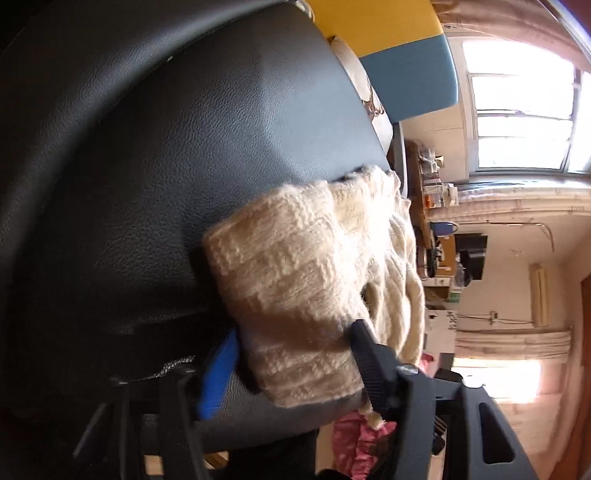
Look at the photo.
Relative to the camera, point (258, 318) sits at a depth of 0.116 m.
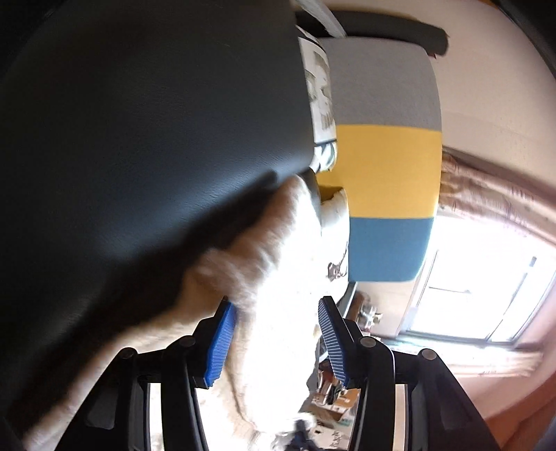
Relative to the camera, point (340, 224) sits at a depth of 0.768 m.
